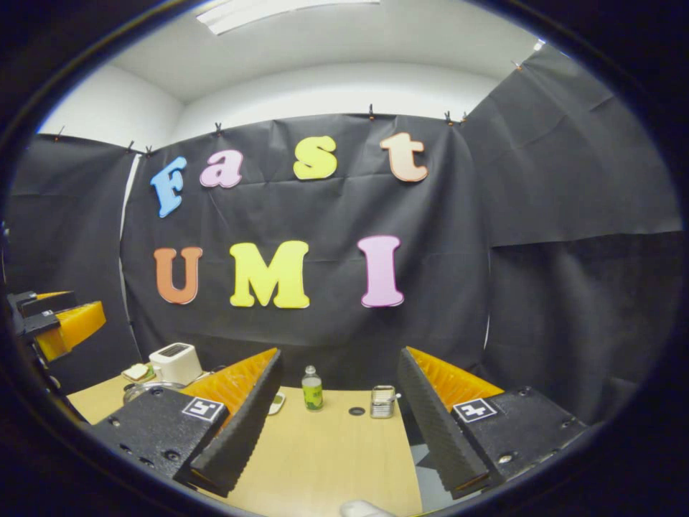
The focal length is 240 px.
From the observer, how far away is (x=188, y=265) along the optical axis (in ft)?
2.950

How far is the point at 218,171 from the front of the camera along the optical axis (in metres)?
0.944

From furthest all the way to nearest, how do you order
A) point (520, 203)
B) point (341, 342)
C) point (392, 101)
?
point (392, 101)
point (341, 342)
point (520, 203)

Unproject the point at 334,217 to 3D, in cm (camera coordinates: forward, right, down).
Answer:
(93.9, -4.3, -19.1)

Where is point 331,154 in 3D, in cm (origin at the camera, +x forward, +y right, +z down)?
(97.0, -5.9, -54.7)

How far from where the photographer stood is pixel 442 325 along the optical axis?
2.776ft

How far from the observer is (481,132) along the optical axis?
764 millimetres

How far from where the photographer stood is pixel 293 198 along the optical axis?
37.61 inches

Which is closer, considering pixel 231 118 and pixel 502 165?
pixel 502 165

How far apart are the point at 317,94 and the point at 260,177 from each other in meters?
0.752

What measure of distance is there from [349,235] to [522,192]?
70.9 cm

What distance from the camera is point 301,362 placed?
873 millimetres

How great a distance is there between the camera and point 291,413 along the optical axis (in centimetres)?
58.4

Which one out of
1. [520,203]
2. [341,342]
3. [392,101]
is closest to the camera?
[520,203]

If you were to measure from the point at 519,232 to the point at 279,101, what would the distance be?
1491 mm

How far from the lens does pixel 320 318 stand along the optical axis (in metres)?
0.895

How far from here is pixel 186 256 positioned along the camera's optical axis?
90.4 centimetres

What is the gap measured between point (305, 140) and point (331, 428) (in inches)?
52.65

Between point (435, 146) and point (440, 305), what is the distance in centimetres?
82.0

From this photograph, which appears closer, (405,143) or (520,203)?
(520,203)

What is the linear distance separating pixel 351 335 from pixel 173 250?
0.959 metres

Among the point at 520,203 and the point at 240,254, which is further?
the point at 240,254

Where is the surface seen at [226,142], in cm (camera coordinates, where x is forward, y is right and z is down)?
(98.2, -63.5, -72.1)
